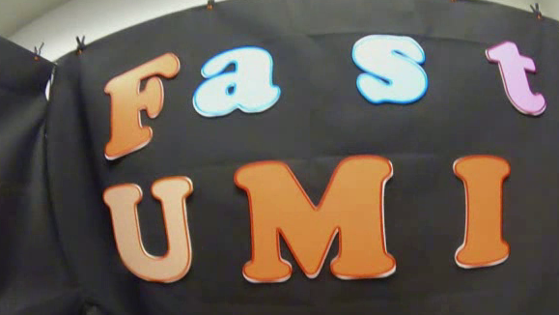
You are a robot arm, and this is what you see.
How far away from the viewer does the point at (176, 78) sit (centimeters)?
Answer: 85 cm
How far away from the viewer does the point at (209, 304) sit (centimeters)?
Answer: 70 cm
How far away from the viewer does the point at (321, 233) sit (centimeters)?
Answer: 66 cm
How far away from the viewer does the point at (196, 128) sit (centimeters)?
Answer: 80 cm
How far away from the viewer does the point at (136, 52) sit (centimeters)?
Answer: 91 cm
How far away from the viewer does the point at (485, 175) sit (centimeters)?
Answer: 60 cm
